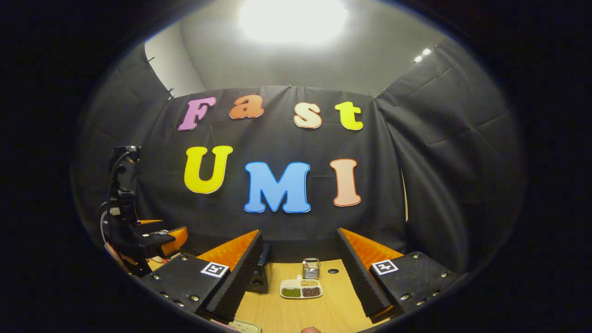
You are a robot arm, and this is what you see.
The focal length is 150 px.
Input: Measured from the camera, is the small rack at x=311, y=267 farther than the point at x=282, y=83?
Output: no
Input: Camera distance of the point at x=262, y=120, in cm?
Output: 83 cm
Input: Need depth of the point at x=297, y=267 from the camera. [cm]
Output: 61 cm
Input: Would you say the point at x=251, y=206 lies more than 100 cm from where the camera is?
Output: no
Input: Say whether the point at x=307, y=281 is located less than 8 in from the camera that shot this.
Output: no
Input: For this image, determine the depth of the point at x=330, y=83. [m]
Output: 2.04 m
